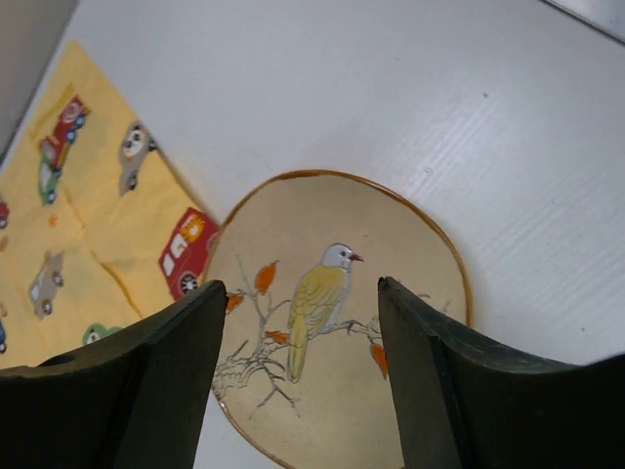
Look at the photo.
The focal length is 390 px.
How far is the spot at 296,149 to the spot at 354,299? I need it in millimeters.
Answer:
118 mm
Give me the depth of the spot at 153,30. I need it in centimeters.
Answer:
Roughly 37 cm.
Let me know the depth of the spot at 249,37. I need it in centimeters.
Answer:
Looks like 31 cm.
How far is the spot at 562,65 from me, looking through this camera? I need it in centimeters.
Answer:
About 21 cm from the camera.
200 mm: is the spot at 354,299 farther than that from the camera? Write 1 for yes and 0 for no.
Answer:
1
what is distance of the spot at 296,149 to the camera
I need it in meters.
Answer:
0.28 m.
